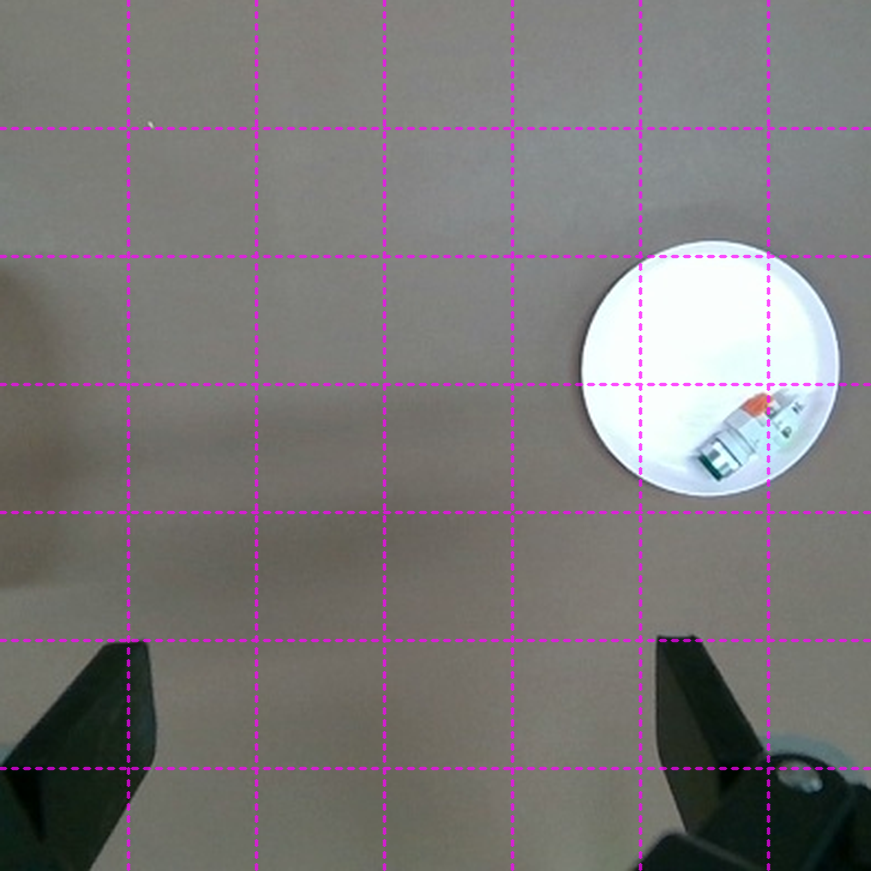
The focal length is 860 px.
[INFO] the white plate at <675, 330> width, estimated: 18.8 cm.
